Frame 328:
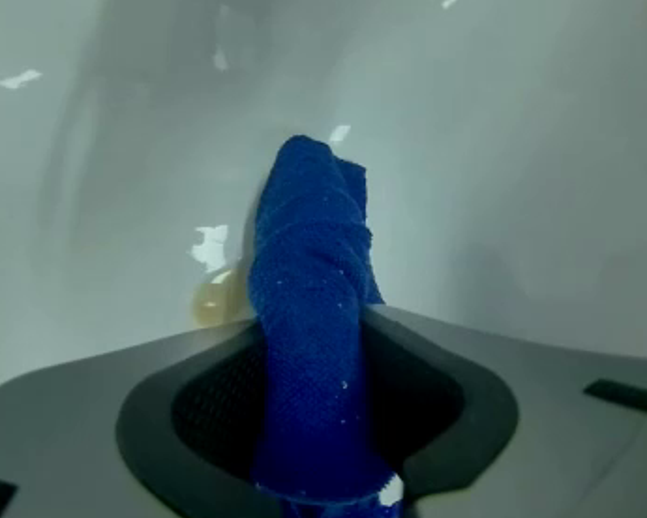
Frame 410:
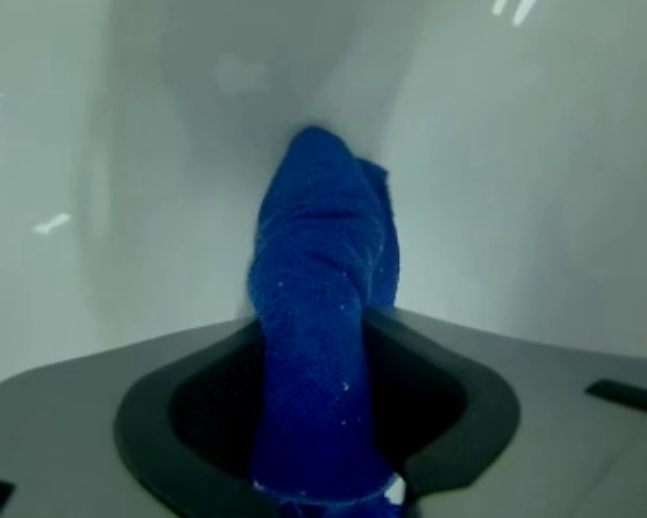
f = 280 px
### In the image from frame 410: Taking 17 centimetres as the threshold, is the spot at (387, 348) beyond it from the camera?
Nope

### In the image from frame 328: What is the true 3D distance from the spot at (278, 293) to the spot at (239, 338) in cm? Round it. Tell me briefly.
About 2 centimetres, straight-line.

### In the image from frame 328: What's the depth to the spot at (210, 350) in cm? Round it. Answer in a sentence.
It's roughly 7 centimetres from the lens.

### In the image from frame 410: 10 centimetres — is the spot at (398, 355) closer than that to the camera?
Yep

